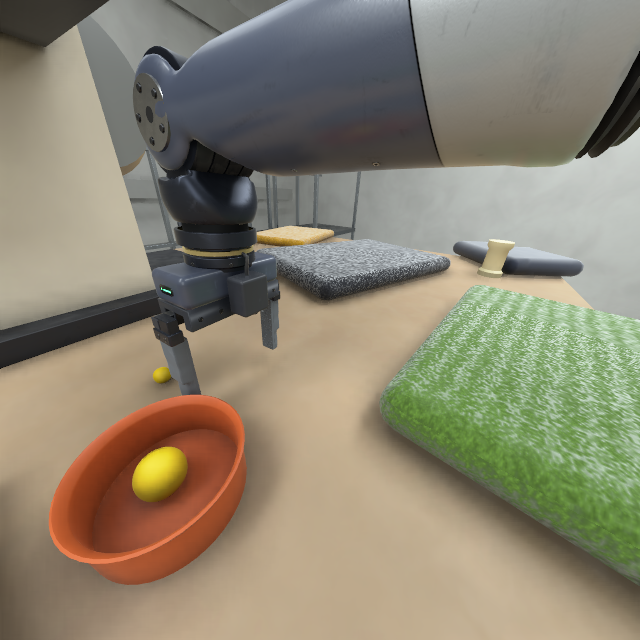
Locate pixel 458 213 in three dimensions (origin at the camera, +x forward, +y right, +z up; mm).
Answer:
(2886, 1703, 1309)

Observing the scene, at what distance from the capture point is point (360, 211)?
11.490 feet

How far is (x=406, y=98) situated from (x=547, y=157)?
0.183ft

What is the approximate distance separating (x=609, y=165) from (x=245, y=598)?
12.232 feet

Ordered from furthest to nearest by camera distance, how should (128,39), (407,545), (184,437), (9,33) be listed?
(128,39), (9,33), (184,437), (407,545)

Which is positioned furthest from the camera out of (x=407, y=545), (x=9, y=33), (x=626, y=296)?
(x=626, y=296)

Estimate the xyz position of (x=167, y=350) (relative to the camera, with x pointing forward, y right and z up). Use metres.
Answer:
(0.208, -0.135, -0.027)

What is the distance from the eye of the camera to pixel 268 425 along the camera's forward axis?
0.25m

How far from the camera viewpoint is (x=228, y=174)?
0.19m

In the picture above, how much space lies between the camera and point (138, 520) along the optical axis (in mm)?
171

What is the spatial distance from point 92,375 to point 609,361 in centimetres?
64.5

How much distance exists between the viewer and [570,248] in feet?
8.17

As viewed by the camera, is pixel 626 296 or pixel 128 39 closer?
pixel 128 39

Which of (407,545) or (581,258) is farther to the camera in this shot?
(581,258)

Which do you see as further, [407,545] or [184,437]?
[184,437]

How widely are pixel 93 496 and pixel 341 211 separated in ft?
13.00

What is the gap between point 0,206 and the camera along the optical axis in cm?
29.2

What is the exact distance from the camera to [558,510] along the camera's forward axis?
0.16m

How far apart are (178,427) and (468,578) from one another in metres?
0.26

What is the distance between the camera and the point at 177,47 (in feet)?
6.83

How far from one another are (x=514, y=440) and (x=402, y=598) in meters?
0.13

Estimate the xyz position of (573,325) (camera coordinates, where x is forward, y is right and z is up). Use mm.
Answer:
(367, 397, -9)

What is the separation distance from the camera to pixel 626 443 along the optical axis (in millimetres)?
187
